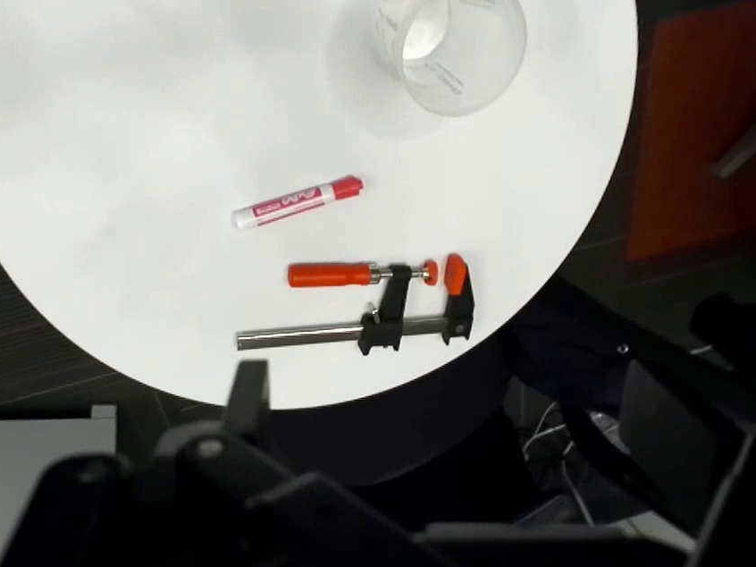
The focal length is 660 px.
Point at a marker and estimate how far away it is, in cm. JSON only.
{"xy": [286, 206], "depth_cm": 61.0}
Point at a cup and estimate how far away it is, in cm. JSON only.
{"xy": [449, 27], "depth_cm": 50.8}
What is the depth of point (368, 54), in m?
0.550
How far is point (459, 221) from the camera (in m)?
0.667
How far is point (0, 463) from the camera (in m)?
1.310
